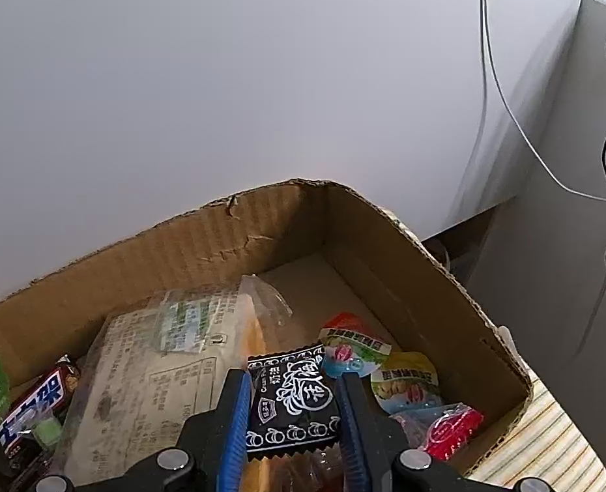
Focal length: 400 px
**Question:** which of pixel <356, 147> and pixel <141, 475> does the camera see from farther away
1: pixel <356, 147> 2: pixel <141, 475>
**Answer:** 1: pixel <356, 147>

**Question:** does pixel <530, 472> sit closer to the lens than pixel <82, 186> does
1: No 2: Yes
**Answer:** 2: Yes

**Question:** What depth does the camera see pixel <168, 401> at?
1: 7.4 cm 2: 13.9 cm 3: 25.8 cm 4: 48.0 cm
**Answer:** 2: 13.9 cm

**Question:** What's the length of the vector from pixel <168, 401> to pixel <550, 344>?
1: 88.5 cm 2: 59.8 cm
**Answer:** 2: 59.8 cm

**Question:** I need to know: is pixel <550, 344> over 80 cm from the camera?
1: Yes 2: No
**Answer:** 2: No

